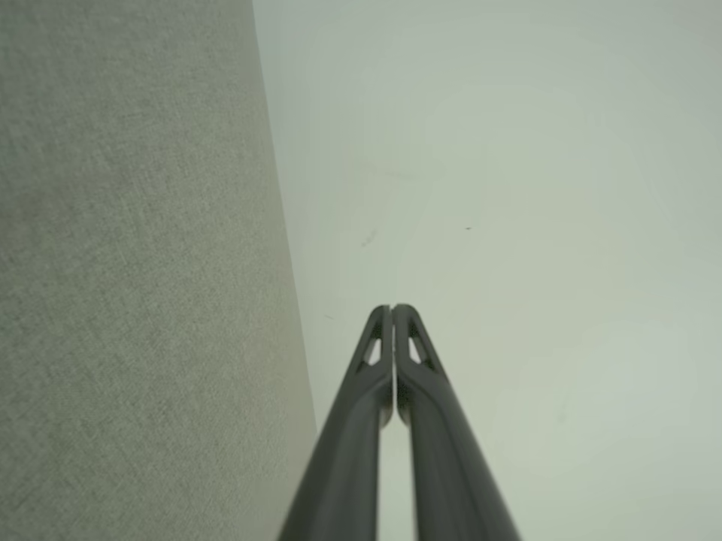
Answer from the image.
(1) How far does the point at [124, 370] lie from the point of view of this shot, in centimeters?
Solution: 16.4 cm.
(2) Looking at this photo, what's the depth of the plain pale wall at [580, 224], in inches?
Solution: The plain pale wall at [580, 224] sits about 19.4 in away.
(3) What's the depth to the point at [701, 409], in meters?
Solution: It's roughly 0.566 m from the lens.
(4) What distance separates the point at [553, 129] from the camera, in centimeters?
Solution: 45.2 cm.
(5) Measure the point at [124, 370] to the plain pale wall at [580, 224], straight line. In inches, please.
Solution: Close to 21.0 in.
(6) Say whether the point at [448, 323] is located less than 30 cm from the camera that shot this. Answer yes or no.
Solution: no
